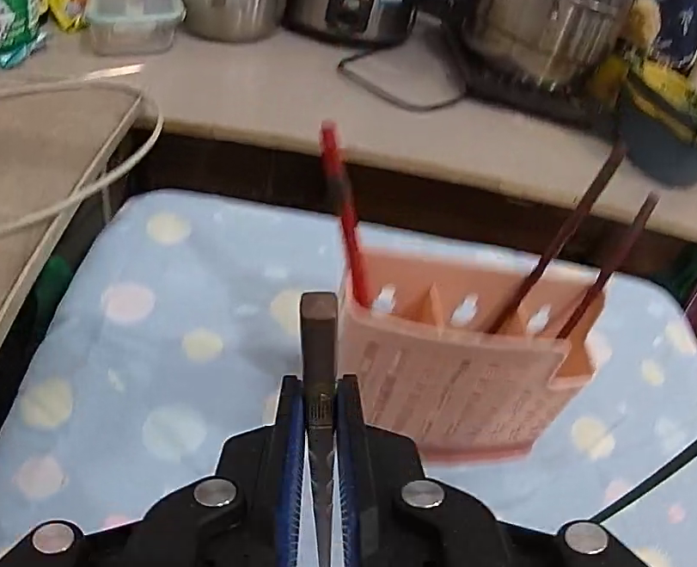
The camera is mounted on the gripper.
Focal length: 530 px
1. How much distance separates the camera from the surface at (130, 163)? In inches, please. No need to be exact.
Approx. 18 in.
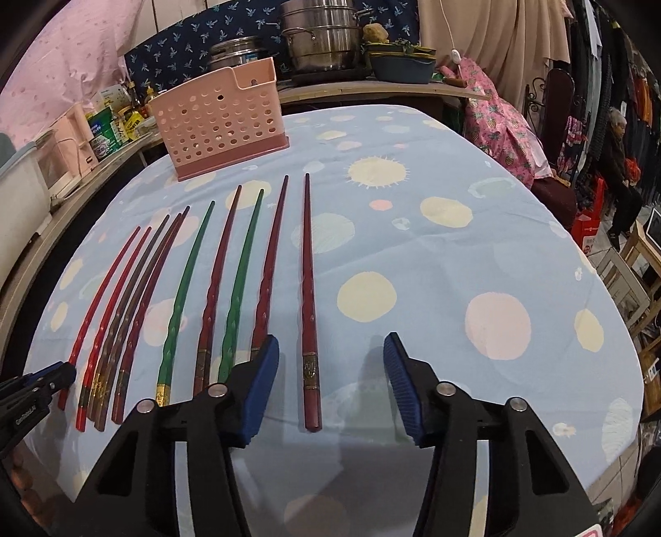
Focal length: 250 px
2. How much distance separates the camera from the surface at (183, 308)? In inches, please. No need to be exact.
Approx. 6 in.
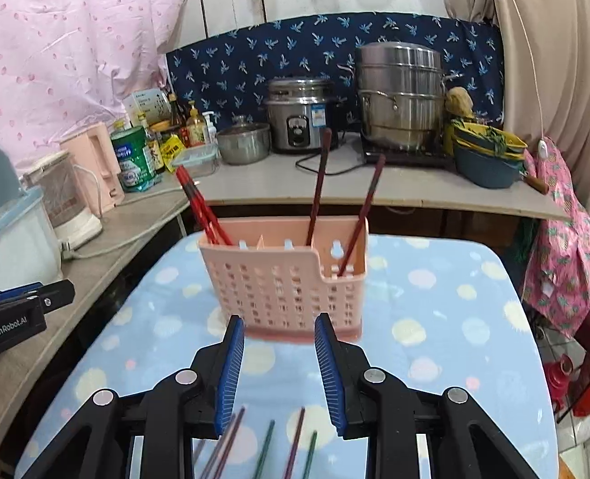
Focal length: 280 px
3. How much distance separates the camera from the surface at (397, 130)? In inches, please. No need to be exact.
Approx. 28 in.
